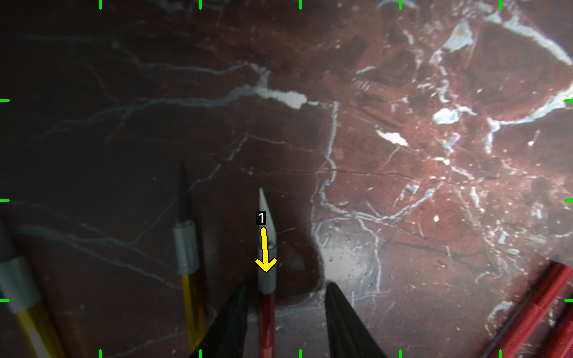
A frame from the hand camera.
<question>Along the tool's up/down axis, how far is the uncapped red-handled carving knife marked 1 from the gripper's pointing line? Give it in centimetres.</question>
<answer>1.4 cm up</answer>
